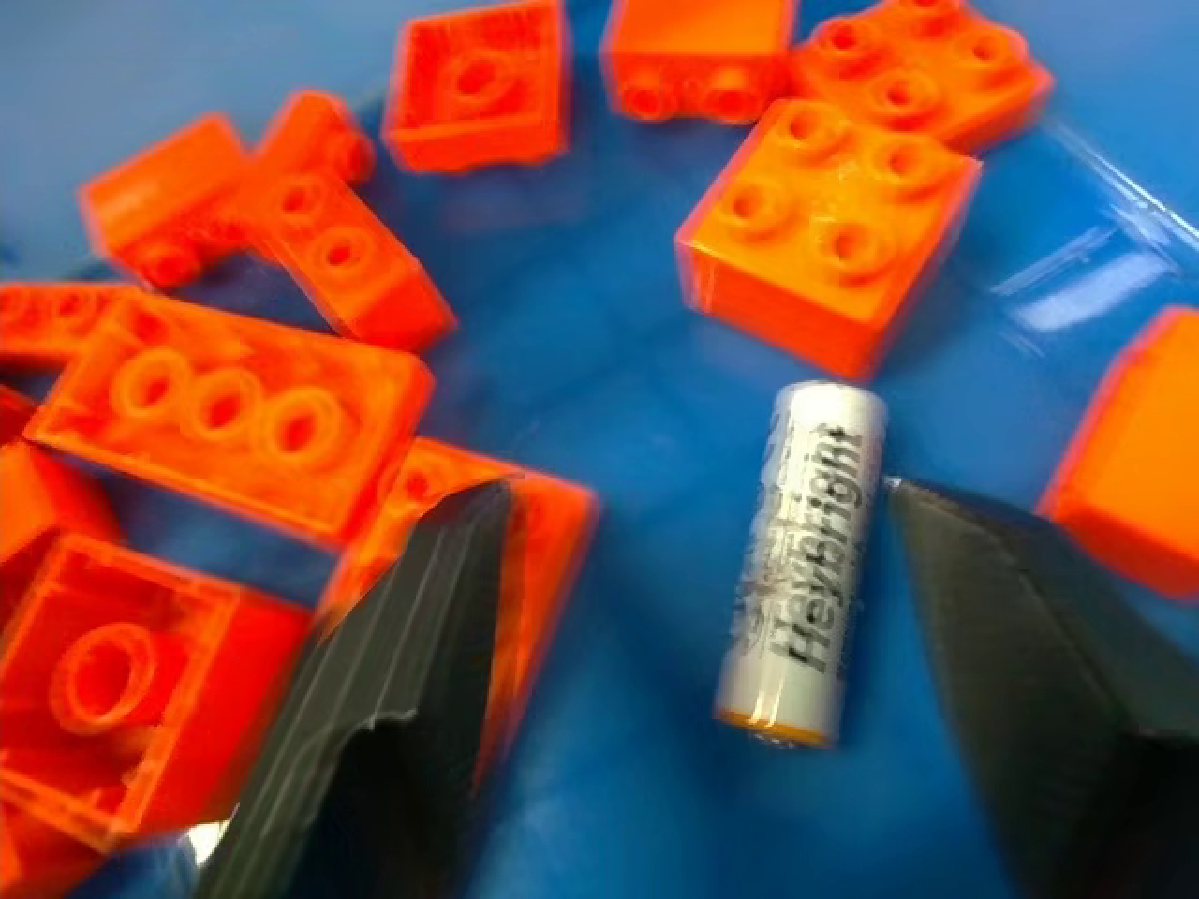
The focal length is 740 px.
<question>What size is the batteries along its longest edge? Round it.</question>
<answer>0.05m</answer>
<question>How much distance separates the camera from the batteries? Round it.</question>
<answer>0.10m</answer>
